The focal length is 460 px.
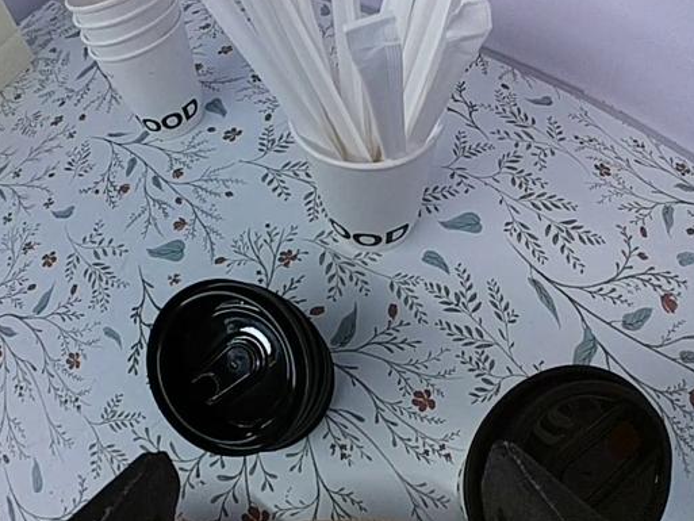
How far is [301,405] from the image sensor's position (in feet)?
0.68

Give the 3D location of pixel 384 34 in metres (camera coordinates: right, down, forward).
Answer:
(0.011, -0.059, 0.111)

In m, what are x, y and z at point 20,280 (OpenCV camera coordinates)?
(-0.286, 0.021, 0.336)

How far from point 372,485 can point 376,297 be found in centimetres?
12.3

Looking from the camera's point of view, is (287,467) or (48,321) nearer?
(287,467)

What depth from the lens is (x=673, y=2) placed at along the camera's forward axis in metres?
0.28

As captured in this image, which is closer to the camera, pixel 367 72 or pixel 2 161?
pixel 367 72

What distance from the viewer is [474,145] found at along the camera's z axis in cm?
36.9

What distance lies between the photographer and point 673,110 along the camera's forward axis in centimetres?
36.0

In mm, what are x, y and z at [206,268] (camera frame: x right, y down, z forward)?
(-104, 6, 330)

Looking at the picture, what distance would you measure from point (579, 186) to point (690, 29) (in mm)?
184

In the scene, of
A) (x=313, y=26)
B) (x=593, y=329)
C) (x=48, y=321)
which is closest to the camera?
(x=313, y=26)

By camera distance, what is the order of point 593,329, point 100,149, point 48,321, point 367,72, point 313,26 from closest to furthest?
point 367,72, point 313,26, point 593,329, point 48,321, point 100,149

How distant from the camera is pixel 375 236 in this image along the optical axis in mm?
298

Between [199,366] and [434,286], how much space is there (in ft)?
0.54

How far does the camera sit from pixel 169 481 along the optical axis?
95 millimetres

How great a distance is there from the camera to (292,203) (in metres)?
0.35

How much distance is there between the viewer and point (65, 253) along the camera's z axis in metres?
0.35

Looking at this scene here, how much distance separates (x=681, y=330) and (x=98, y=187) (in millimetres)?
502

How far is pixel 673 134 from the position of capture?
376 mm

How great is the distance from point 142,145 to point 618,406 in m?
0.42

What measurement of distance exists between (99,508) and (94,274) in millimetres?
315
